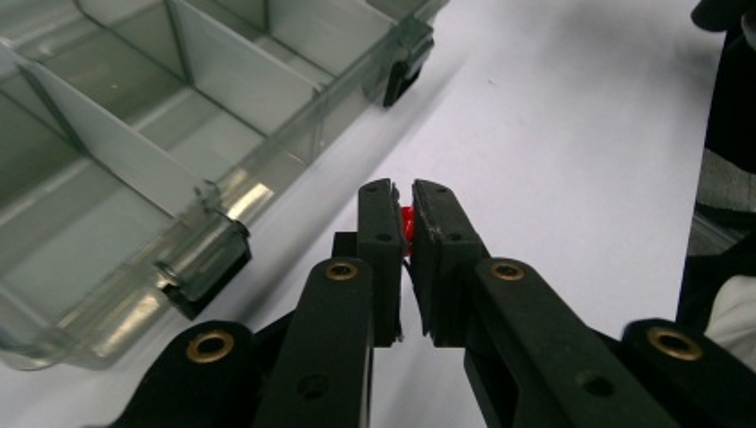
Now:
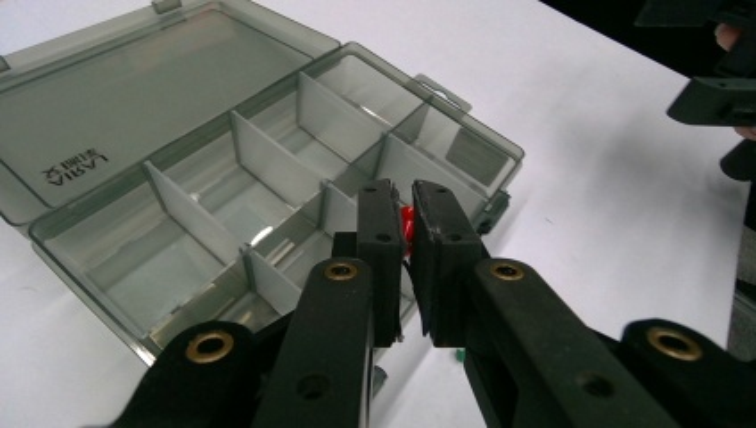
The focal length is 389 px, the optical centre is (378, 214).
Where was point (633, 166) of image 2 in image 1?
[593, 31]
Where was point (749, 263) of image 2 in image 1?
[713, 189]
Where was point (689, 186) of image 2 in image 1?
[655, 53]
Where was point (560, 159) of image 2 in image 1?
[507, 21]
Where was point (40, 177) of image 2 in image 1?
out of view
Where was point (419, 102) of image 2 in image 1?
out of view
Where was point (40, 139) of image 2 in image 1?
out of view
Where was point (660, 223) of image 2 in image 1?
[622, 88]
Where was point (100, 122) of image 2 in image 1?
out of view
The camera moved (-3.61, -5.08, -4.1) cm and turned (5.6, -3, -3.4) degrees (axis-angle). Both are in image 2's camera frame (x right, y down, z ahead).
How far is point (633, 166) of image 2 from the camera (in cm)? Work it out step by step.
Match in image 1: (593, 31)
Lens distortion: small
Without the rotation = (593, 31) rotated by (-5.6, 3, 3.4) degrees = (621, 84)
Parallax in y = 84 - 166 = -82 px
Pixels from centre = 84 - 214 = -130 px
Depth = (focal length × move down - pixels from centre × move ahead) / parallax = (389 × (-5.08) - (-130) × (-4.1)) / (-82) = (-1976.12 - 533) / (-82) = -2509.12 / (-82) = 30.6 cm
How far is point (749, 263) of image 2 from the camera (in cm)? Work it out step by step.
Match in image 1: (713, 189)
Lens distortion: small
Without the rotation = (713, 189) rotated by (-5.6, 3, 3.4) degrees = (750, 248)
Parallax in y = 248 - 263 = -15 px
Pixels from centre = 248 - 214 = 34 px
Depth = (focal length × move down - pixels from centre × move ahead) / parallax = (389 × (-5.08) - 34 × (-4.1)) / (-15) = (-1976.12 - (-139.4)) / (-15) = -1836.72 / (-15) = 122.4 cm
